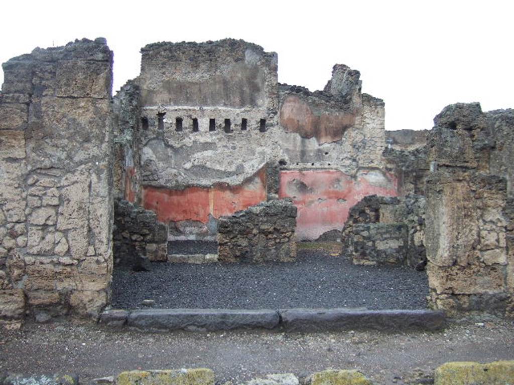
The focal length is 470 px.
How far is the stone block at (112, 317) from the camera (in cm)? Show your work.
Endpoints: (99, 317), (127, 317)
Actual span: about 28.1 cm
Span in pixels = 127 - 99 = 28 px
Distance = focal length * actual span / span in pixels = 470 * 28.1 / 28 = 471.7 cm
